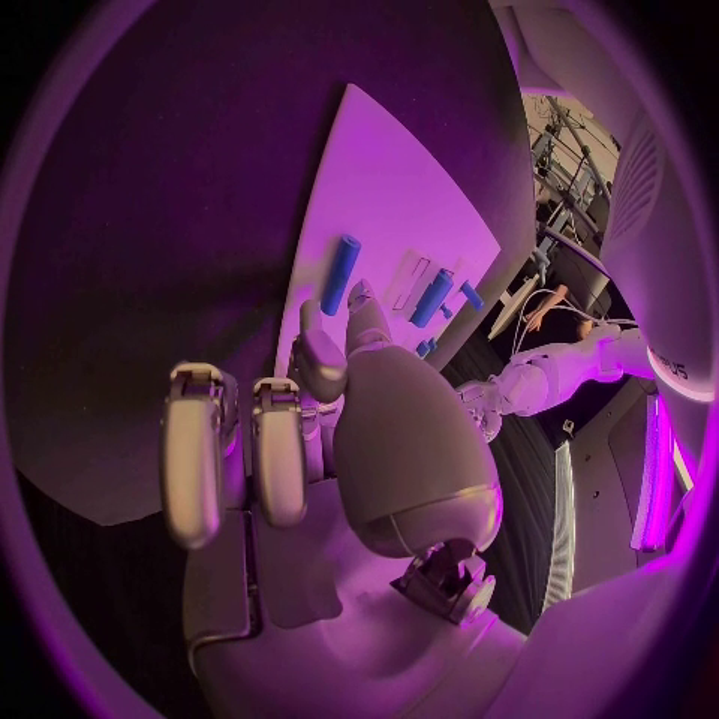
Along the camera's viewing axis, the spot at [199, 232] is 7.7 centimeters out.
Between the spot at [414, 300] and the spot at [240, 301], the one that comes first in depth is the spot at [240, 301].
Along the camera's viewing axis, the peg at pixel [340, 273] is 13.2 centimeters out.
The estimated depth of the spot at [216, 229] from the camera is 8.2 centimeters.
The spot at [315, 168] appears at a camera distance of 9.1 centimeters.
